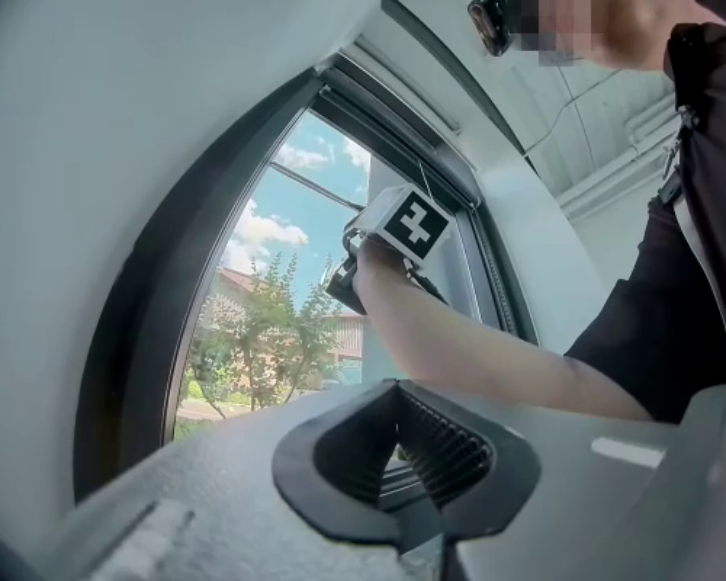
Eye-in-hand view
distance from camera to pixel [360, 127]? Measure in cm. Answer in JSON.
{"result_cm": 50.0}
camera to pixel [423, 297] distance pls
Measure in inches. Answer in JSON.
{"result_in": 8.3}
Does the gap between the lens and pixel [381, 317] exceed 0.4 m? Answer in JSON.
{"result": false}
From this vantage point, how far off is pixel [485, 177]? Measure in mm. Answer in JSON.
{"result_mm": 800}
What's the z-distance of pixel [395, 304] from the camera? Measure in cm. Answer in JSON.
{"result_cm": 21.2}
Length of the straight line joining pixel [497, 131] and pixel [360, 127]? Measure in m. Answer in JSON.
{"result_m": 0.791}
